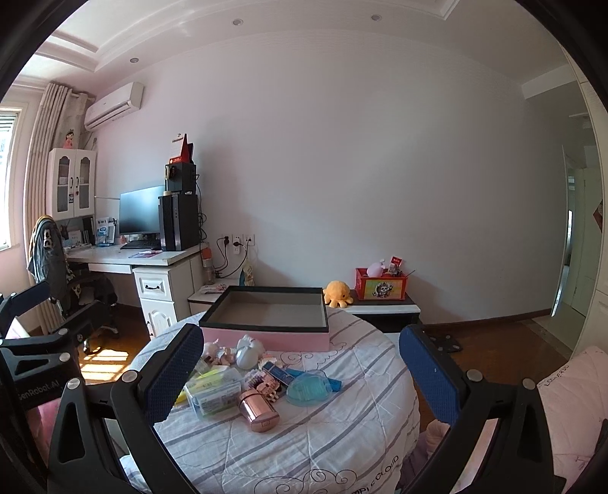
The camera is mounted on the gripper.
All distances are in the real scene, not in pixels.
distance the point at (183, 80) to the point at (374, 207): 6.5 ft
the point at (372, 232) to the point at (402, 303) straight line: 1.7 ft
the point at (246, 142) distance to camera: 5.0 ft
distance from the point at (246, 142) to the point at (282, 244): 2.6 ft
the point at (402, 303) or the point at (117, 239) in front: The point at (402, 303)
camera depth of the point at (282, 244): 5.4 ft
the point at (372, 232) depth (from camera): 5.2 ft
